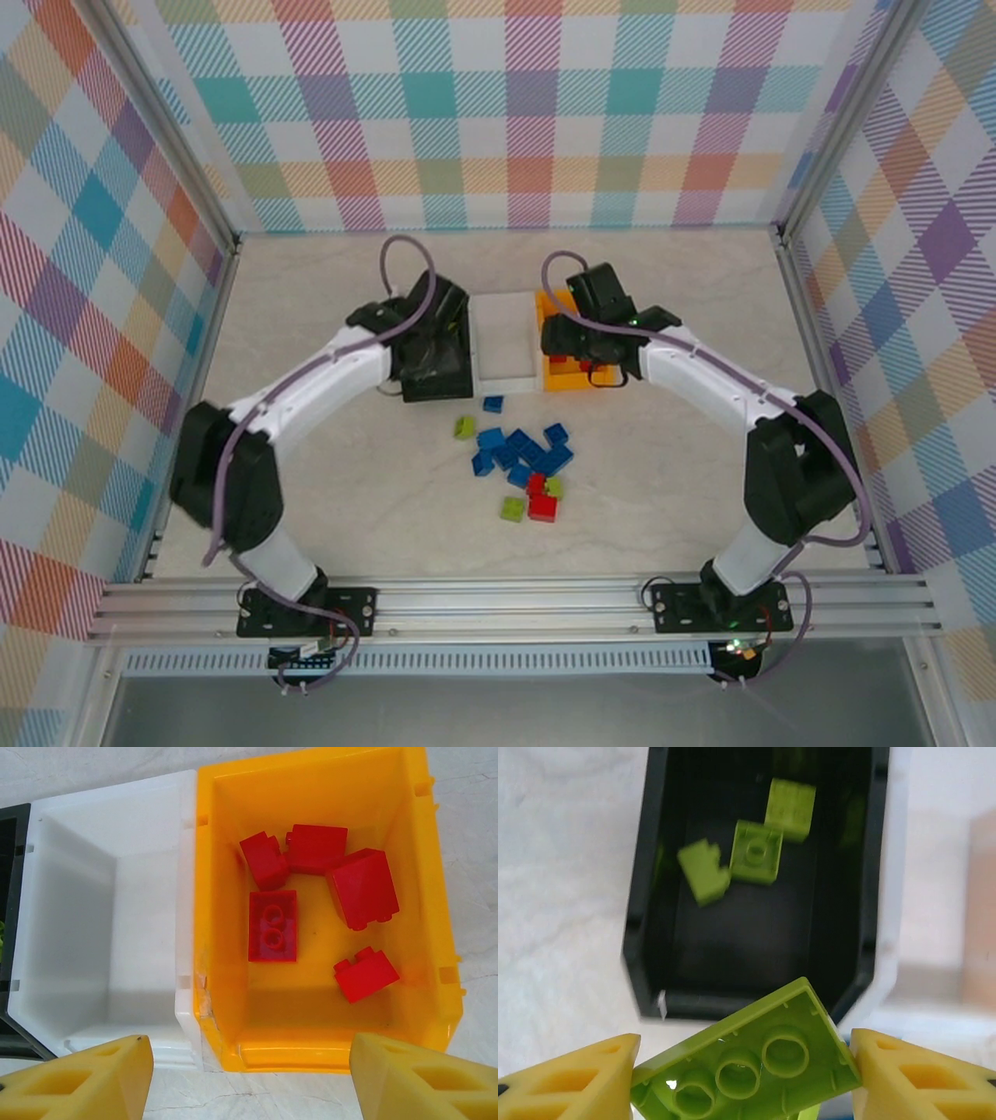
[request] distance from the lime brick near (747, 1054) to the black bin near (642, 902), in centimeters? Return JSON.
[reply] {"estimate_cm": 8.7}
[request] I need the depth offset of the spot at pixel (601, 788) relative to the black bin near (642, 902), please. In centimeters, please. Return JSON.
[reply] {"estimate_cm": 7.9}
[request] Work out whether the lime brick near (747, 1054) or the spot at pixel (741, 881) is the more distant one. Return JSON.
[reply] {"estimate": "spot at pixel (741, 881)"}
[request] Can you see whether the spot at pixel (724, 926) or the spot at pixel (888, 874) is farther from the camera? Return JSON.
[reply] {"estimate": "spot at pixel (724, 926)"}
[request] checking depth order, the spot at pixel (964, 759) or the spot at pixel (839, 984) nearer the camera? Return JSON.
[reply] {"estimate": "spot at pixel (839, 984)"}
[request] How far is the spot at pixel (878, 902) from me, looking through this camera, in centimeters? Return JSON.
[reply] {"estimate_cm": 14.8}
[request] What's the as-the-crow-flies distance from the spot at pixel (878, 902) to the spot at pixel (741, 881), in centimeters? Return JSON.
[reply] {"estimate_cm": 10.0}
